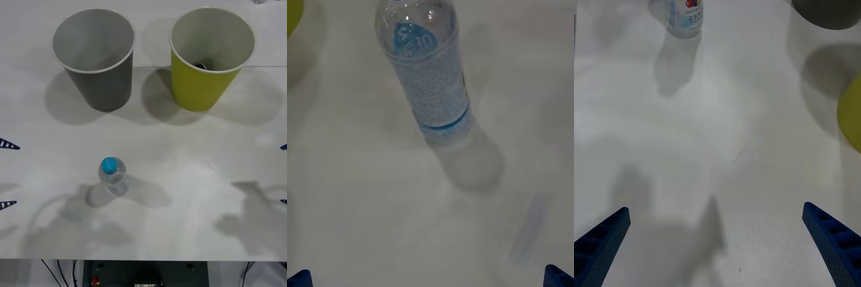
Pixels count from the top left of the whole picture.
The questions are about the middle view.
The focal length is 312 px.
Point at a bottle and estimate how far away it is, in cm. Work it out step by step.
Position in the image: (425, 62)
Opposite edges: (380, 42), (458, 31)
Size in the image = √((458 − 380)² + (42 − 31)²) = 79 px
Real size ≈ 6.1 cm
Depth = focal length × real size / size in the image = 312 × 6.1 / 79 = 24.1 cm
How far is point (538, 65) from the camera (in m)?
0.38
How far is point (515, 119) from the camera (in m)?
0.36
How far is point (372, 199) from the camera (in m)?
0.37
